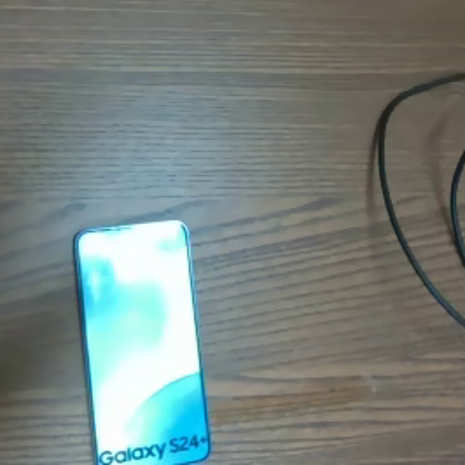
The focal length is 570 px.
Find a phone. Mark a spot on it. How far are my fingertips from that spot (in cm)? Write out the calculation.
Where the fingertips would meet: pixel (172, 373), depth ~ 9.5 cm
Phone: pixel (151, 436), depth ~ 36.3 cm
Ahead = object depth - fingertip depth = 36.3 - 9.5 = 26.8 cm
Right of the fingertips ~ -1.6 cm
Down from the fingertips ~ 13.5 cm
Straight-line distance = sqrt(ahead**2 + right**2 + down**2) = sqrt(26.8**2 + (-1.6)**2 + 13.5**2) = 30.1 cm
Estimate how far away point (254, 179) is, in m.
0.409
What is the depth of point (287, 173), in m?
0.416
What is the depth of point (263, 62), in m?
0.422
